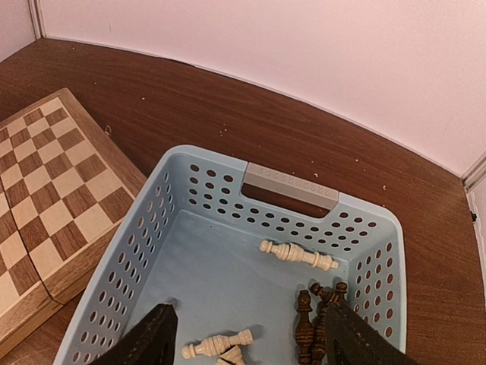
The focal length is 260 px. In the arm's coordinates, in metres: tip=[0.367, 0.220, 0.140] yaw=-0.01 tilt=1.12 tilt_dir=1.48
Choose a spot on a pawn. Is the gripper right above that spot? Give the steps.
Pawn: pixel (211, 346)
Where the gripper would land: (227, 340)
Error right in the picture: about -0.013 m
Error up in the picture: about -0.005 m
Picture right, in the arm's axes = (cos(yaw), sin(yaw)) = (cos(-0.01), sin(-0.01)) = (1.000, -0.010)
Picture up, in the arm's axes = (-sin(yaw), cos(yaw)) = (0.010, 1.000)
Move = error right * picture right + error up * picture up = -0.013 * (1.000, -0.010) + (-0.005) * (0.010, 1.000) = (-0.013, -0.005) m
Goal = tip + move = (0.367, 0.220) + (-0.013, -0.005) = (0.354, 0.215) m
Distance to move = sqrt((-0.013)^2 + (-0.005)^2) = 0.014 m
Lined up (within 0.02 m)? 0.014 < 0.02, so yes
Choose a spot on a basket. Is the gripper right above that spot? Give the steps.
Basket: pixel (183, 250)
Where the gripper would land: (227, 340)
Error right in the picture: about -0.044 m
Error up in the picture: about 0.083 m
Picture right, in the arm's axes = (cos(yaw), sin(yaw)) = (cos(-0.01), sin(-0.01)) = (1.000, -0.010)
Picture up, in the arm's axes = (-sin(yaw), cos(yaw)) = (0.010, 1.000)
Move = error right * picture right + error up * picture up = -0.044 * (1.000, -0.010) + 0.083 * (0.010, 1.000) = (-0.043, 0.083) m
Goal = tip + move = (0.367, 0.220) + (-0.043, 0.083) = (0.324, 0.303) m
Distance to move = sqrt((-0.043)^2 + 0.083^2) = 0.093 m
Lined up (within 0.02 m)? 0.093 >= 0.02, so no
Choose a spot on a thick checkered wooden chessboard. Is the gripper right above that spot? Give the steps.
Thick checkered wooden chessboard: pixel (70, 186)
Where the gripper would land: (227, 340)
Error right in the picture: about -0.171 m
Error up in the picture: about 0.123 m
Picture right, in the arm's axes = (cos(yaw), sin(yaw)) = (cos(-0.01), sin(-0.01)) = (1.000, -0.010)
Picture up, in the arm's axes = (-sin(yaw), cos(yaw)) = (0.010, 1.000)
Move = error right * picture right + error up * picture up = -0.171 * (1.000, -0.010) + 0.123 * (0.010, 1.000) = (-0.170, 0.125) m
Goal = tip + move = (0.367, 0.220) + (-0.170, 0.125) = (0.197, 0.345) m
Distance to move = sqrt((-0.170)^2 + 0.125^2) = 0.211 m
Lined up (within 0.02 m)? 0.211 >= 0.02, so no
